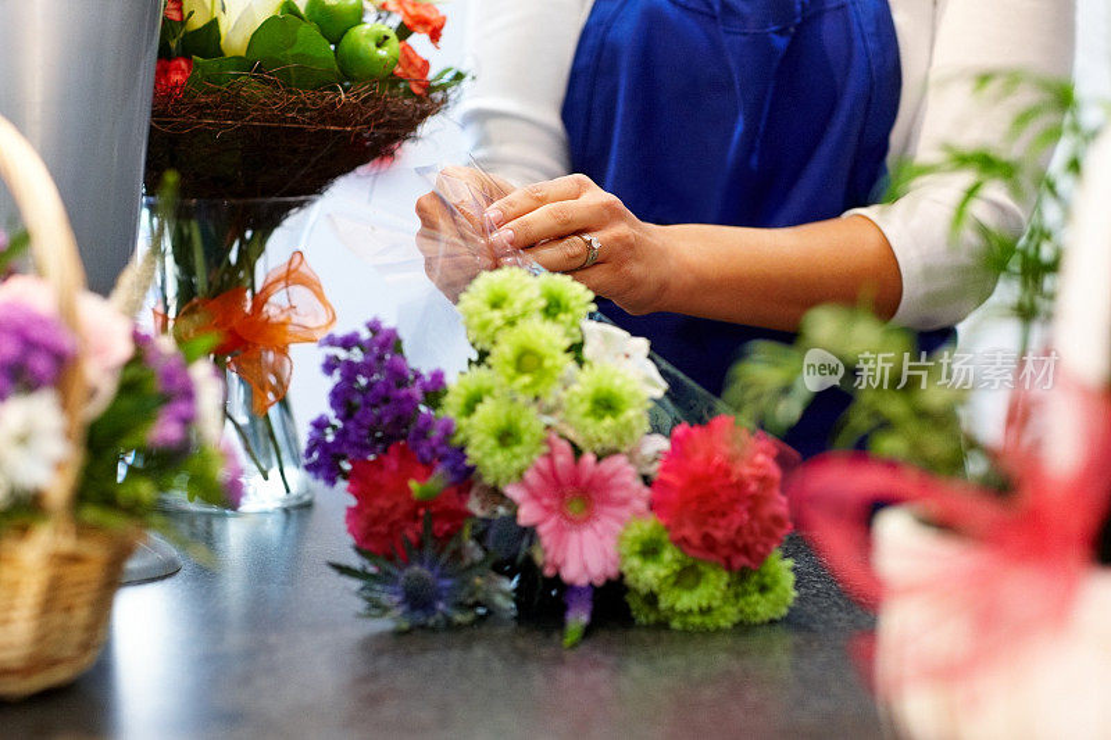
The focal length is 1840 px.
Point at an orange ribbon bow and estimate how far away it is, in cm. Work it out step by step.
Pixel: (263, 326)
Edge pixels: (214, 353), (322, 290)
Apparent size = √((322 - 214)² + (353 - 290)²) = 125 px
Actual size ≈ 9.0 cm
Depth = focal length · actual size / apparent size = 1840 · 9.0 / 125 = 132.5 cm
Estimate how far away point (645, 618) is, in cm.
101.7
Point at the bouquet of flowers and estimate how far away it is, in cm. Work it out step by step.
Pixel: (543, 475)
Edge pixels: (314, 421), (789, 562)
Apparent size = √((789 - 314)² + (562 - 421)²) = 495 px
Actual size ≈ 26.9 cm
Depth = focal length · actual size / apparent size = 1840 · 26.9 / 495 = 100.0 cm
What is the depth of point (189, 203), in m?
1.305
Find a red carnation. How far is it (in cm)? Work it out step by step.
Pixel: (721, 494)
Edge pixels: (685, 424), (754, 568)
Apparent size = √((754 - 685)² + (568 - 424)²) = 160 px
Actual size ≈ 8.6 cm
Depth = focal length · actual size / apparent size = 1840 · 8.6 / 160 = 98.9 cm
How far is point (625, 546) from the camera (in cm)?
99.4
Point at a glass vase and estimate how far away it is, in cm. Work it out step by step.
Pixel: (225, 296)
Edge pixels: (217, 202), (272, 510)
Apparent size = √((272 - 217)² + (510 - 202)²) = 313 px
Actual size ≈ 22.6 cm
Depth = focal length · actual size / apparent size = 1840 · 22.6 / 313 = 132.9 cm
